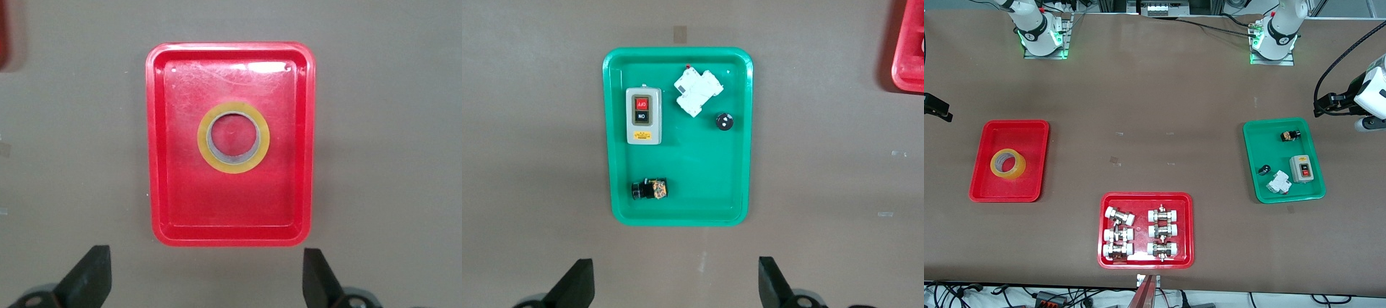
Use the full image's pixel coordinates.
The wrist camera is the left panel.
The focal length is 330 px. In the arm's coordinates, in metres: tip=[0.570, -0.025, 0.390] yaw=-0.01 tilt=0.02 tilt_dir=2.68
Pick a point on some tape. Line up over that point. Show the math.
Tape: pixel (233, 138)
Spot straight below the gripper: (228, 147)
Error right in the picture ~ 0.009 m
Error up in the picture ~ 0.014 m
Picture right, in the arm's axes = (cos(yaw), sin(yaw)) = (cos(-0.01), sin(-0.01)) = (1.000, -0.010)
Picture up, in the arm's axes = (-sin(yaw), cos(yaw)) = (0.010, 1.000)
Move = error right * picture right + error up * picture up = 0.009 * (1.000, -0.010) + 0.014 * (0.010, 1.000) = (0.009, 0.014) m
Target = tip + move = (0.570, -0.025) + (0.009, 0.014) = (0.579, -0.011) m
Distance to move = sqrt(0.009**2 + 0.014**2) = 0.017 m
Lined up to begin with (within 0.02 m)? 0.017 < 0.02, so yes
